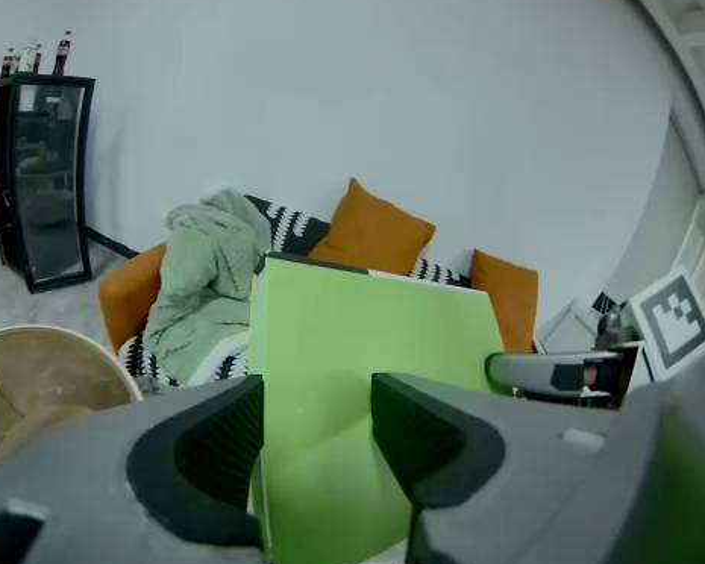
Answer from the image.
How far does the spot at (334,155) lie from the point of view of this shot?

83.5 cm

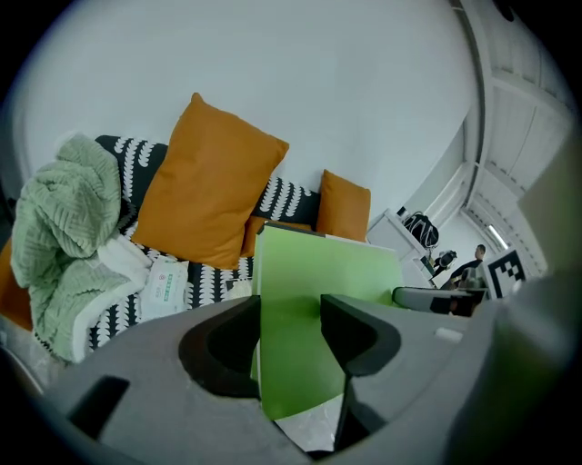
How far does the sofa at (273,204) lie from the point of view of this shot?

63.2 cm

